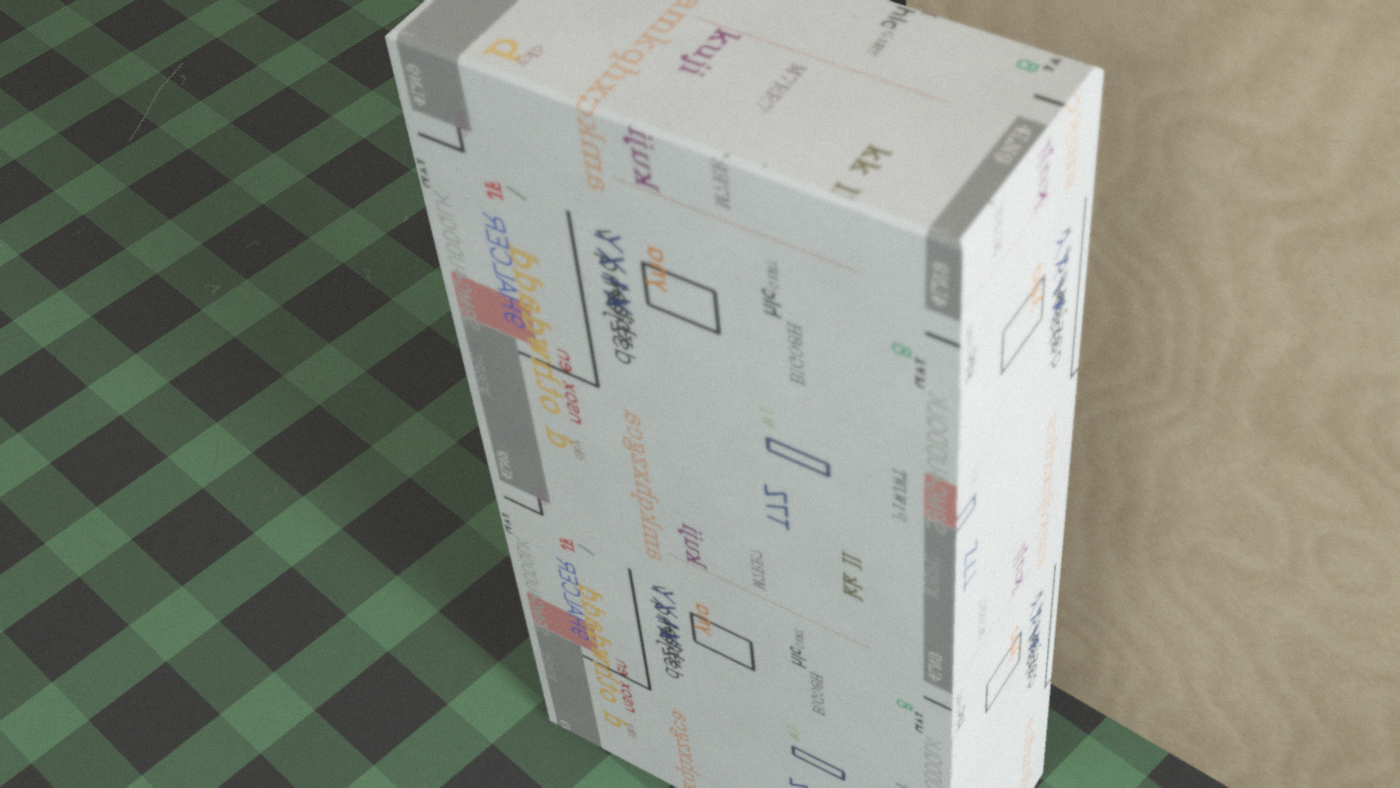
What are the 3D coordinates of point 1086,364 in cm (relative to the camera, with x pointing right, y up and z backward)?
(6.1, 0.5, -32.0)

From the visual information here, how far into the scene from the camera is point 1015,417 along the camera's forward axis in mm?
275

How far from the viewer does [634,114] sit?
0.253 m

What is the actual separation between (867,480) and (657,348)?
3.4 cm

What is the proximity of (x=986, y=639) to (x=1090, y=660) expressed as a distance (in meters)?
0.075

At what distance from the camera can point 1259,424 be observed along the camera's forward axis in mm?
303

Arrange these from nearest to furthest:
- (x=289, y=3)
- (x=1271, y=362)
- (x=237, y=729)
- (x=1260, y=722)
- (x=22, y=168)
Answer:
(x=1271, y=362)
(x=1260, y=722)
(x=237, y=729)
(x=22, y=168)
(x=289, y=3)

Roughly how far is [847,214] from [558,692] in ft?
0.540

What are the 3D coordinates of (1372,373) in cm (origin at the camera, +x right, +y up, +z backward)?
(9.3, 0.3, -28.1)

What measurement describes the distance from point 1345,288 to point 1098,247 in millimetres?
40

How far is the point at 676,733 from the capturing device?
362mm

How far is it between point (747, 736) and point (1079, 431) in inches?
3.02

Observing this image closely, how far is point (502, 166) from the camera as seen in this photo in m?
0.274

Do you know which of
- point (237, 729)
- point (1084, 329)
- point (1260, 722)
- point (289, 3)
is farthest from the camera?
point (289, 3)

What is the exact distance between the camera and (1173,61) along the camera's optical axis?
26.9cm

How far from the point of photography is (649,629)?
1.119 ft

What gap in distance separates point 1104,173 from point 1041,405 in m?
0.035

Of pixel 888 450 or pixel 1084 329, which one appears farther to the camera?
pixel 1084 329

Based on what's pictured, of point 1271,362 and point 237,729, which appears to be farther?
point 237,729

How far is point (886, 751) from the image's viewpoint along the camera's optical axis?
0.323m

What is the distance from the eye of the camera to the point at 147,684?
1.326 ft

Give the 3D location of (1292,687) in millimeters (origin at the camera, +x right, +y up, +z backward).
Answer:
(98, -49, -338)
